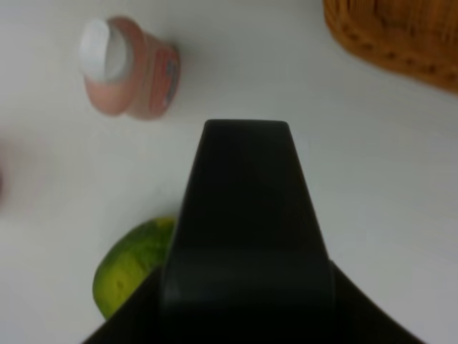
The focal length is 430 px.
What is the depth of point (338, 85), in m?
0.31
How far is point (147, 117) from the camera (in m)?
0.29
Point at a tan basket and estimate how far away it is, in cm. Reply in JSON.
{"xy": [408, 37], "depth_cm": 28.8}
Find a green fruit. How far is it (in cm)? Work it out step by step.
Location: (140, 251)
Endpoints: (94, 298), (173, 219)
Size in pixels = sqrt((173 - 94)^2 + (298 - 219)^2) = 112 px
Real size: about 7.2 cm
Depth = focal length * real size / size in pixels = 430 * 7.2 / 112 = 27.6 cm
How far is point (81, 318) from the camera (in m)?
0.34
